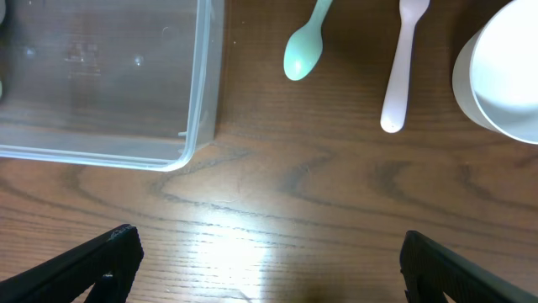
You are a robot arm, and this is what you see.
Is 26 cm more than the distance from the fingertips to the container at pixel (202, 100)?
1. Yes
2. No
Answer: 1.
